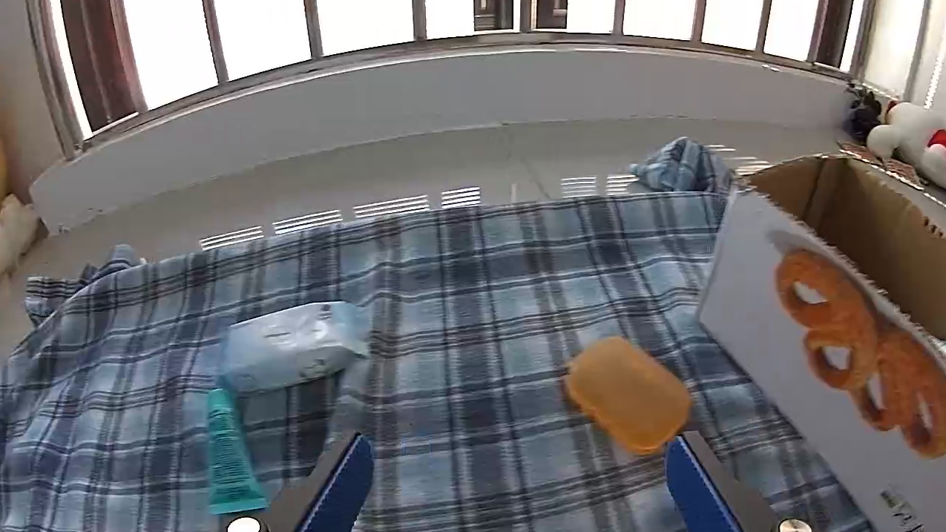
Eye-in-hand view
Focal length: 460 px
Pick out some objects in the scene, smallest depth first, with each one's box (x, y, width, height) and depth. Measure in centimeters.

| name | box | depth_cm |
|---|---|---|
| teal tube | [207, 388, 62, 127] | 17.4 |
| orange plastic soap box | [565, 336, 127, 119] | 20.2 |
| white plastic bag | [220, 302, 150, 92] | 22.1 |
| gray cloth | [630, 137, 102, 55] | 35.3 |

